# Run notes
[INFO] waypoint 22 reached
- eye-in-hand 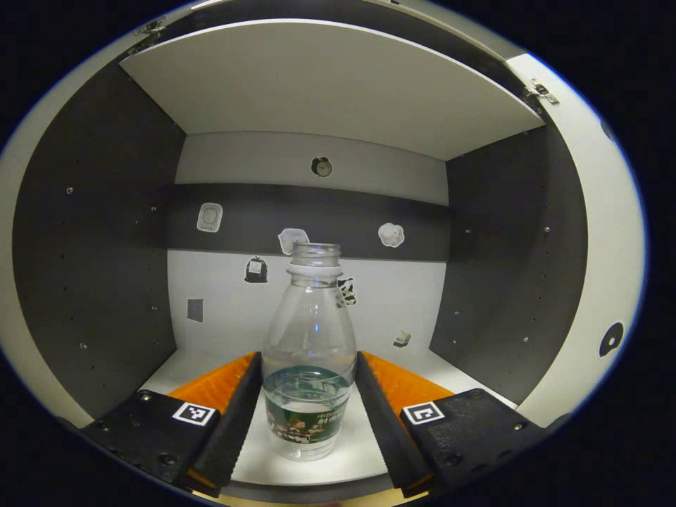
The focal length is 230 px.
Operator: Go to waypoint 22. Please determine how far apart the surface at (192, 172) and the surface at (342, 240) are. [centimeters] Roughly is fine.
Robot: About 27 cm
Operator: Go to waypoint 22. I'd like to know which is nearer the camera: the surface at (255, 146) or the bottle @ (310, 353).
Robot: The bottle @ (310, 353)
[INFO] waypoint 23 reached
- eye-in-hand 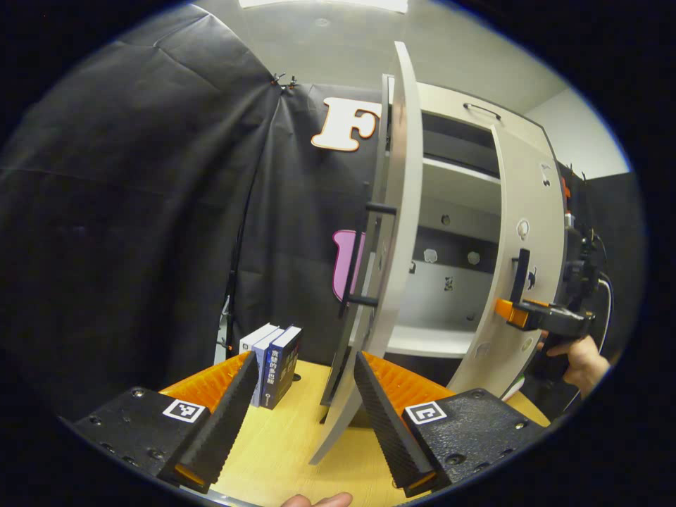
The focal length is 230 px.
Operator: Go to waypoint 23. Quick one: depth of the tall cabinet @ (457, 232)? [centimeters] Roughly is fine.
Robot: About 68 cm
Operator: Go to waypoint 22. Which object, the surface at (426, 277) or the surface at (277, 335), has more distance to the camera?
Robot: The surface at (426, 277)
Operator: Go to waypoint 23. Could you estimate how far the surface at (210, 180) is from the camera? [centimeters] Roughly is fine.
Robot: About 55 cm
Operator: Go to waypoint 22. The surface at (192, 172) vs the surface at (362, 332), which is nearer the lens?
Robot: The surface at (192, 172)
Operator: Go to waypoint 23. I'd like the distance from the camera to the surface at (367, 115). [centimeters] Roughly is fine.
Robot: About 74 cm
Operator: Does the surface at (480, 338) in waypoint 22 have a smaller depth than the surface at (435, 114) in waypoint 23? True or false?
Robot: True
